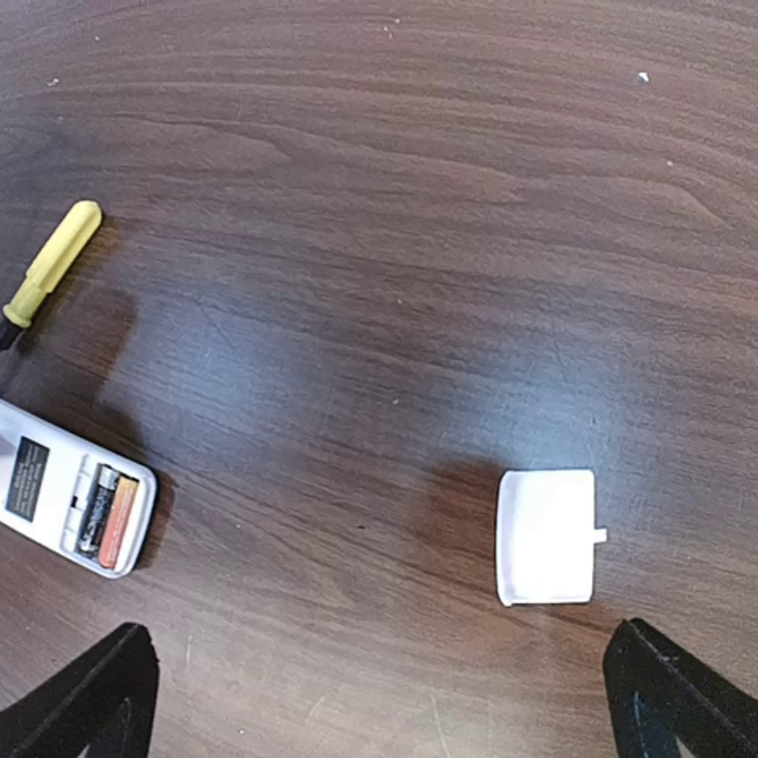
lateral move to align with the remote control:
Left by 0.153 metres.
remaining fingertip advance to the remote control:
0.106 metres.
